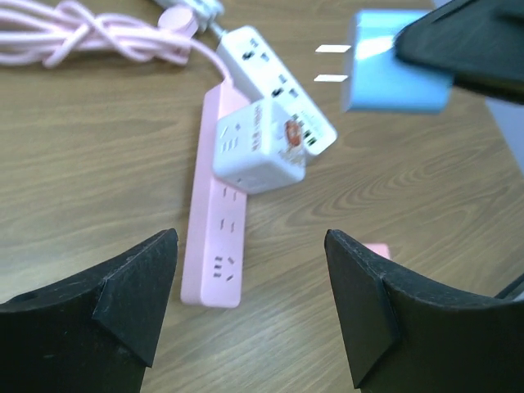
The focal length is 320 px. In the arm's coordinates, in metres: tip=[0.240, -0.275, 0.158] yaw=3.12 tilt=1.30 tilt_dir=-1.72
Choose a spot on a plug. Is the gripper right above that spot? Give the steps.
Plug: pixel (259, 157)
Spot straight below the gripper: (197, 272)
Error right in the image ≈ 0.026 m
Error up in the image ≈ 0.076 m
Image right, in the arm's axes = (cos(yaw), sin(yaw)) = (cos(3.12), sin(3.12)) = (-1.000, 0.022)
Image up, in the arm's axes = (-sin(yaw), cos(yaw)) = (-0.022, -1.000)
Move = error right × image right + error up × image up = 0.026 × (-1.000, 0.022) + 0.076 × (-0.022, -1.000) = (-0.028, -0.075) m
Target = tip + move = (0.240, -0.275) + (-0.028, -0.075) = (0.212, -0.350) m
Distance to move = √((-0.028)² + (-0.075)²) = 0.080 m
Lined up (within 0.02 m)? 0.080 ≥ 0.02, so no
